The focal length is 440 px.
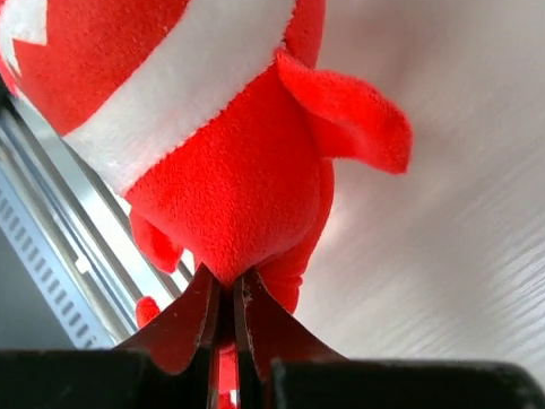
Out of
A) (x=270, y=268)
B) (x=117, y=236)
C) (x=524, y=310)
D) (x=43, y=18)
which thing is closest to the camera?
(x=43, y=18)

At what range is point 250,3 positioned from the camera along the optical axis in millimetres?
109

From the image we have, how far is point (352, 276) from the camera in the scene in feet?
0.830

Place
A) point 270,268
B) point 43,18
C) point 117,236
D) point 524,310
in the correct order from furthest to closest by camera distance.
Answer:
point 117,236 > point 524,310 > point 270,268 > point 43,18

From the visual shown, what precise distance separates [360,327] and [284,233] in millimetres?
151

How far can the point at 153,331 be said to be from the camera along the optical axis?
3.27 inches

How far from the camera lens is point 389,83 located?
23.2 cm

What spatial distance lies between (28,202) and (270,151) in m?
0.309

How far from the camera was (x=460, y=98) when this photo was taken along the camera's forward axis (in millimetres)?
220

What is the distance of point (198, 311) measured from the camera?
0.309ft

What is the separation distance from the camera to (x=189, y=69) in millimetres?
110

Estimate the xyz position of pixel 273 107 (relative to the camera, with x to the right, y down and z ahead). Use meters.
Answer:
(0.000, -0.026, 0.119)

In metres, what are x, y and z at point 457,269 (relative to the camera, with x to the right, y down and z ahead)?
(0.093, 0.033, 0.231)

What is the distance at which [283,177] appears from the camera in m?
0.121

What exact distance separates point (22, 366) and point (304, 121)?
0.334 ft

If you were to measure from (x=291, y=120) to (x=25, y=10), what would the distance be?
0.072 metres

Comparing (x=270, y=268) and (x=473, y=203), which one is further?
(x=473, y=203)

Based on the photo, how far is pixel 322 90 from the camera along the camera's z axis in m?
0.110

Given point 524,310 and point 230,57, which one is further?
point 524,310

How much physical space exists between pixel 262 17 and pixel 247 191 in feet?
0.146

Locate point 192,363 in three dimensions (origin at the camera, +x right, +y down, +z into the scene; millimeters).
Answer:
(-12, 24, 66)

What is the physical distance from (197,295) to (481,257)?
171mm
